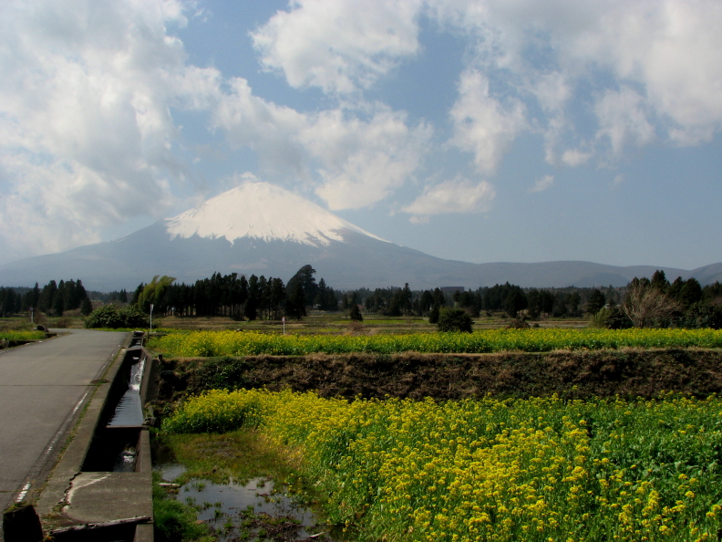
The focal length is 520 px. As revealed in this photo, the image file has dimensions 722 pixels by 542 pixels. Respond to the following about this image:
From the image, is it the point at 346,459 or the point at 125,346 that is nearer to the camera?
the point at 346,459

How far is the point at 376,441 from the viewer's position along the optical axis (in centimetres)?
722

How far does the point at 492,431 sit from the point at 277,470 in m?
3.55

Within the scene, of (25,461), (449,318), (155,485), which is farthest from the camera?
(449,318)

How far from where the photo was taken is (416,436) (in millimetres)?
7525

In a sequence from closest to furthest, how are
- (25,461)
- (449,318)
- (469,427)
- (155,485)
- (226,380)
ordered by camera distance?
(25,461), (155,485), (469,427), (226,380), (449,318)

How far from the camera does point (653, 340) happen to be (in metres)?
17.2

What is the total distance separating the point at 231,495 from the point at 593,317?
32.1m

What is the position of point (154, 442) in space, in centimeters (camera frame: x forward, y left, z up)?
(994, 396, -328)

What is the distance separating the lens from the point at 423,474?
225 inches

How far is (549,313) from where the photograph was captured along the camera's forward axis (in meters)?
71.1

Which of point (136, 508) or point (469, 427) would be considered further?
point (469, 427)

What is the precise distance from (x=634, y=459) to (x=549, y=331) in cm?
1423

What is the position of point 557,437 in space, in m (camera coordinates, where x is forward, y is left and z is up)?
(7.31, -2.78, -2.35)

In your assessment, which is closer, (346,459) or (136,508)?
(136,508)

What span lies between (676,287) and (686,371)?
39775mm

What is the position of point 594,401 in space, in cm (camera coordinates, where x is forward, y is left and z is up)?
(1323, -598, -335)

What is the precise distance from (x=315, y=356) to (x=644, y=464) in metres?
10.8

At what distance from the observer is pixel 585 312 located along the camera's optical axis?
253 feet

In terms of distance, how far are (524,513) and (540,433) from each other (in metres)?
2.01

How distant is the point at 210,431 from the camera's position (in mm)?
10834

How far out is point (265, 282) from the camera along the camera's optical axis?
211 ft

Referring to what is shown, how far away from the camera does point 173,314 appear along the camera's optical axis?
65.7 m
